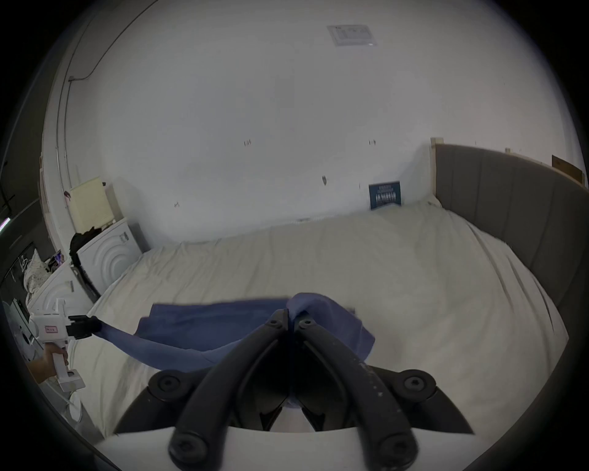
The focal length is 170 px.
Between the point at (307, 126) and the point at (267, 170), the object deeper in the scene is the point at (267, 170).
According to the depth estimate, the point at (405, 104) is 590mm from the camera.
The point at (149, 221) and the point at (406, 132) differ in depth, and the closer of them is the point at (406, 132).
